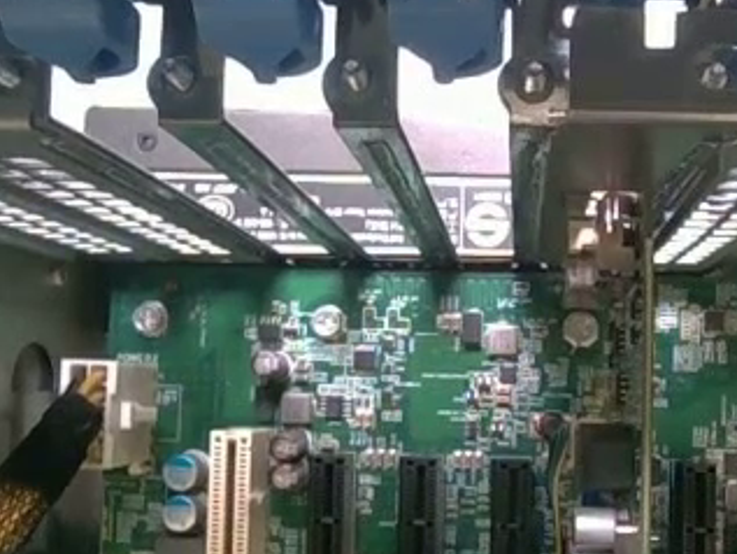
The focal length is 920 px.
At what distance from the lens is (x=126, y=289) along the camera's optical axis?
227 millimetres

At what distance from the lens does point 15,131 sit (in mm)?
116

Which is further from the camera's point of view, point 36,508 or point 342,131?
point 36,508

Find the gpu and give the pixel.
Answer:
[587,534]

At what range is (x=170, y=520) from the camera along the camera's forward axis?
0.21m

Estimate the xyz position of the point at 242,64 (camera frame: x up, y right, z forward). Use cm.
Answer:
(2.2, -1.3, 10.3)

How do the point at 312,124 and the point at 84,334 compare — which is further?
the point at 84,334

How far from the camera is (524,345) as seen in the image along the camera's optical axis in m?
0.21

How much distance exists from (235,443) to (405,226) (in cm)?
6.6

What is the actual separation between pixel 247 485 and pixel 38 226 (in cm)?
6.8

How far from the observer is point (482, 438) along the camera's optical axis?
20.8cm

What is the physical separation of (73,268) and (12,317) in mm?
25

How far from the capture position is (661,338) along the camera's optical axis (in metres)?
0.20

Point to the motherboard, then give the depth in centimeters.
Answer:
(445, 387), 21.2 centimeters

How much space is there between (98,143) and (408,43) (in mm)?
48

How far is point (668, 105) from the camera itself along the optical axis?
10.0 cm

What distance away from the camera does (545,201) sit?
14.1 cm

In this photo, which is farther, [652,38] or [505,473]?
[505,473]

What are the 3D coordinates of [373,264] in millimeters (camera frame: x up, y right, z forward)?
(3, 2, 216)
